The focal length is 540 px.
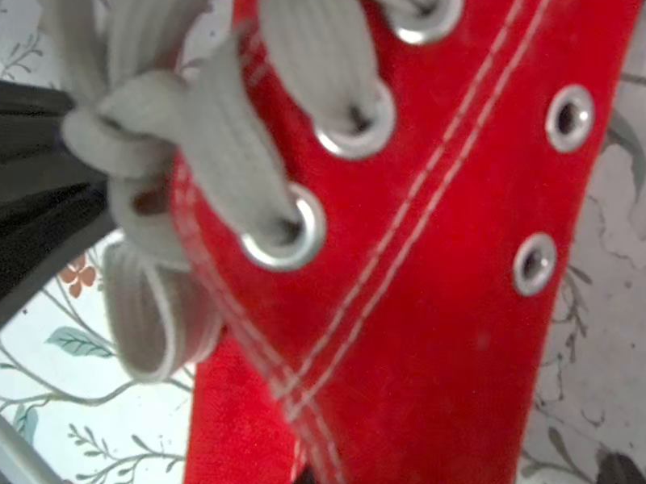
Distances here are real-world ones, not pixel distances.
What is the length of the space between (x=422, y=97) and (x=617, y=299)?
0.067 meters

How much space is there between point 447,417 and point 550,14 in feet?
0.169

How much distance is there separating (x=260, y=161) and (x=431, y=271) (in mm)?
24

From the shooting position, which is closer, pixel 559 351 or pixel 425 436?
pixel 425 436

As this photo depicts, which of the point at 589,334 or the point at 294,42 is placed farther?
the point at 589,334

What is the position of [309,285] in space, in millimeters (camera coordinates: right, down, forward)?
(-1, 4, 67)

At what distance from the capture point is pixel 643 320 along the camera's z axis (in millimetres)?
98

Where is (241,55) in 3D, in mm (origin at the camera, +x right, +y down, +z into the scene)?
(-8, -20, 64)

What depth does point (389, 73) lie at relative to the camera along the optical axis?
0.063 metres

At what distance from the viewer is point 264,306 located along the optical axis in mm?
69

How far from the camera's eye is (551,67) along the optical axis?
0.063 metres

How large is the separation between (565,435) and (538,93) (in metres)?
0.078

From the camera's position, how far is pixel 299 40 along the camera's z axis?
61mm

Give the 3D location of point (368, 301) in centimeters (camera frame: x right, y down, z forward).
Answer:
(0.6, 0.7, 6.8)

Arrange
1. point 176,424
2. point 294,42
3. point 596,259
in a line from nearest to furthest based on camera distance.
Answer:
point 294,42
point 596,259
point 176,424

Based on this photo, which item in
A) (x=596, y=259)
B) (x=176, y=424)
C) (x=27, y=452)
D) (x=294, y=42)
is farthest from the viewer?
(x=27, y=452)

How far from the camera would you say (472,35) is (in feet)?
0.203

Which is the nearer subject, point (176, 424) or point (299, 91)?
point (299, 91)

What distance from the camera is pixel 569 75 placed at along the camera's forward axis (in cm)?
6.4

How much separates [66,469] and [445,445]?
17.6 centimetres

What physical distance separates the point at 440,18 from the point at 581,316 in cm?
7.2

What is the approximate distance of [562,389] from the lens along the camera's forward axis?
0.111 meters

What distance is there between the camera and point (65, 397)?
212 mm
